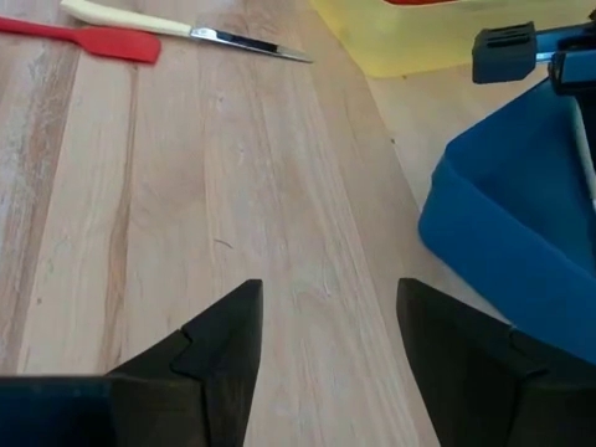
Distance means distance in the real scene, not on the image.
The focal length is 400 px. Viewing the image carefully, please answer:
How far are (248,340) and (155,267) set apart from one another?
0.157 metres

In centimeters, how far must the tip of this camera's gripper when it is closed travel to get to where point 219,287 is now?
12.8

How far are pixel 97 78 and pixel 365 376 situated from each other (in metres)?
0.287

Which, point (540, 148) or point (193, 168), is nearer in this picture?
point (193, 168)

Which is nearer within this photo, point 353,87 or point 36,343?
point 36,343

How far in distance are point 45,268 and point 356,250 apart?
7.04 inches

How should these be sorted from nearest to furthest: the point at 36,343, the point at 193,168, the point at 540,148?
the point at 36,343 < the point at 193,168 < the point at 540,148

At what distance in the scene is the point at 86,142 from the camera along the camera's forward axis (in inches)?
10.66

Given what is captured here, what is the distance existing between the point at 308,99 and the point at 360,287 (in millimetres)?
165

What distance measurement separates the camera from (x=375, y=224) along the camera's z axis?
0.264 meters

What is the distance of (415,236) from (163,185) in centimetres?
16.7

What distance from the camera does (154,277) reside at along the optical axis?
0.223 meters

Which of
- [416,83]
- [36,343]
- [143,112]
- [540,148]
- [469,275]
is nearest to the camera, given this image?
[36,343]

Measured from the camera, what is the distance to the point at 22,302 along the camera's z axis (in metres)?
0.205

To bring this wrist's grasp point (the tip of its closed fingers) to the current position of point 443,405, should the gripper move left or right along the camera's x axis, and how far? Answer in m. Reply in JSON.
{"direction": "right", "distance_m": 0.021}

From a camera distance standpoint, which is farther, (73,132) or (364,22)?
(364,22)

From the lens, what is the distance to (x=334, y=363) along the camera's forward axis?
8.27 inches

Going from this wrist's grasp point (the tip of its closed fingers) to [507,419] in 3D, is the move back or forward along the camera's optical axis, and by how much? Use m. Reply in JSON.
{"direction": "back", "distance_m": 0.048}

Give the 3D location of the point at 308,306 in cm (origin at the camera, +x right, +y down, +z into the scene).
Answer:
(0.6, 4.6, 22.6)

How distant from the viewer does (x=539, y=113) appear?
30.5 centimetres

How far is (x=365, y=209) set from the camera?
0.270 m

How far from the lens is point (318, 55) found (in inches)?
14.19

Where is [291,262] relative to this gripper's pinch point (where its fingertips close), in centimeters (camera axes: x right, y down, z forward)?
(-1.3, 0.4, 13.1)

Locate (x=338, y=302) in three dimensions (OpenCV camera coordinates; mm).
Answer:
(23, 45, 230)

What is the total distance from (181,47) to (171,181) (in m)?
0.148

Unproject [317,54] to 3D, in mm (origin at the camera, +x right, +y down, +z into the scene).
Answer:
(17, -152, 361)

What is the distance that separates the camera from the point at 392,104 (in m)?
0.335
